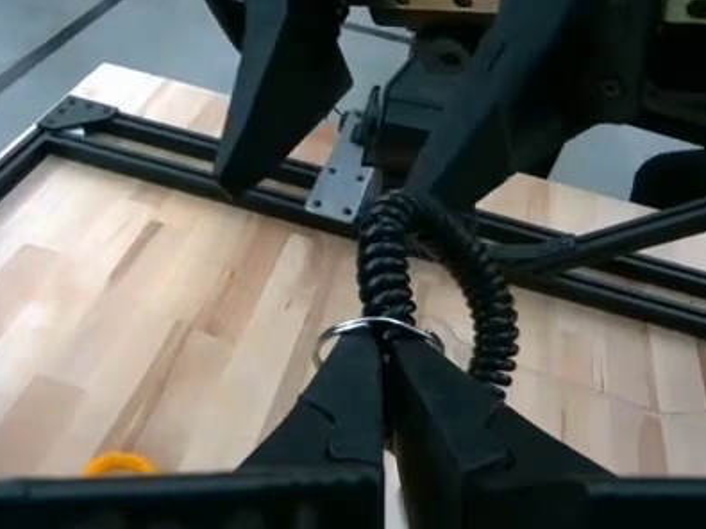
Compute the depth of pixel <506, 235> in camera coordinates.
=> about 58.5cm
What distance is there between the black spring keychain at <490, 308> and pixel <506, 235>?
=> about 47.8cm
Camera distance of the black spring keychain at <490, 308>?
=> about 12.5cm
Pixel <531, 263> nearer to the lens than pixel <499, 451>? Write 1 for yes and 0 for no.
=> 0
How far are pixel <345, 197> and pixel <435, 447> from each other?
=> about 51.6cm
Pixel <345, 197> vs pixel <435, 447>: is the first one nearer the camera? Write 1 for yes and 0 for no.
=> 0
